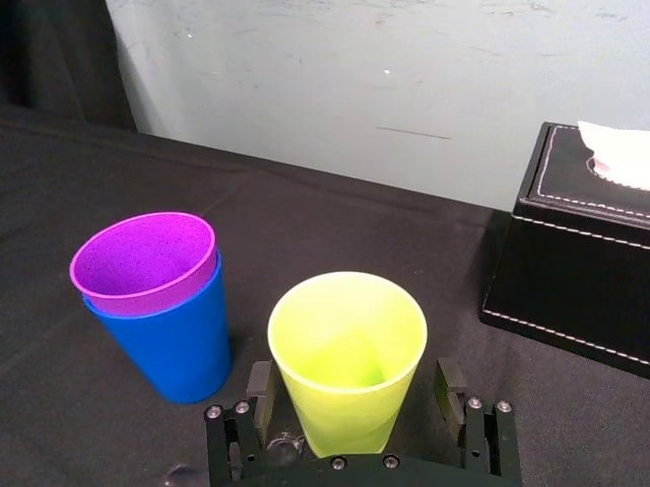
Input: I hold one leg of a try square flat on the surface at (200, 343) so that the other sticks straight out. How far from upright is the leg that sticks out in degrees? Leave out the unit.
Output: 84
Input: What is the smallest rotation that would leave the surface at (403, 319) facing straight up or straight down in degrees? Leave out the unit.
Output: 78
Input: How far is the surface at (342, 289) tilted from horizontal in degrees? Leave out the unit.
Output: 78
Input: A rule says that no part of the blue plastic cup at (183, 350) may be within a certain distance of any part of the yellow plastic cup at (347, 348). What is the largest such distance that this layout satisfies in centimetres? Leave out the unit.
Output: 3.5
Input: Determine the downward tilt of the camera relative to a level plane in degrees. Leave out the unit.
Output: 37
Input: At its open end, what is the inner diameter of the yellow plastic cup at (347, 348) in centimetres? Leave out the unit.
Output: 5.9
